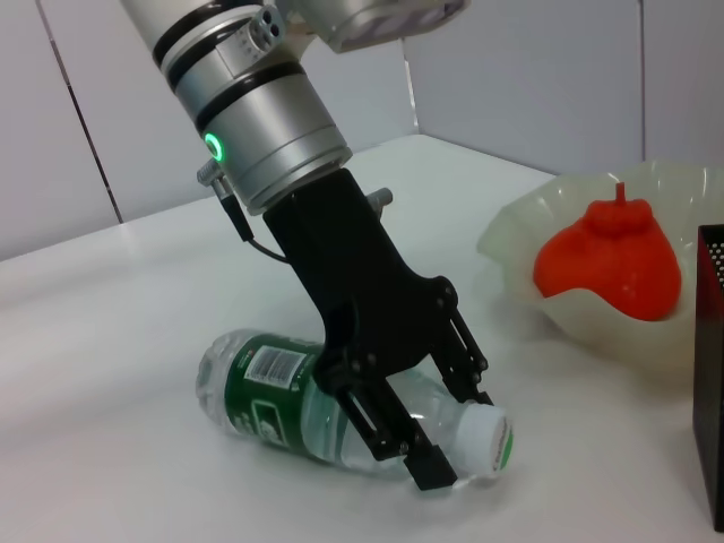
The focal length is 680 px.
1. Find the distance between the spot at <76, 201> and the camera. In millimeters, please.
about 795 millimeters
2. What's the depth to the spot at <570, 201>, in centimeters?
about 50.8 centimeters
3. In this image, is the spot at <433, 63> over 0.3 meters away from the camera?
yes
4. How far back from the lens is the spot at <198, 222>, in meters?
about 0.761 meters
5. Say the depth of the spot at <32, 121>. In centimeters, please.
about 74.9 centimeters
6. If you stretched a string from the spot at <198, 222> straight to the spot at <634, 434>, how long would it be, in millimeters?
about 543 millimeters
